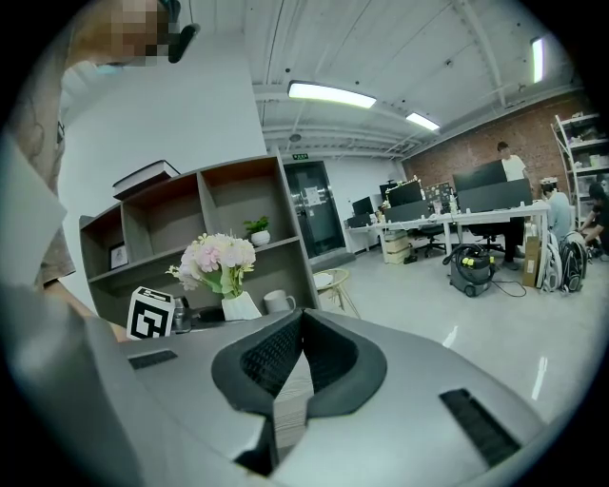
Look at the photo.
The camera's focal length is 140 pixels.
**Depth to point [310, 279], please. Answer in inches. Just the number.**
18.3

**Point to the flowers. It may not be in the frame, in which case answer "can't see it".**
[220, 254]

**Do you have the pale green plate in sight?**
No

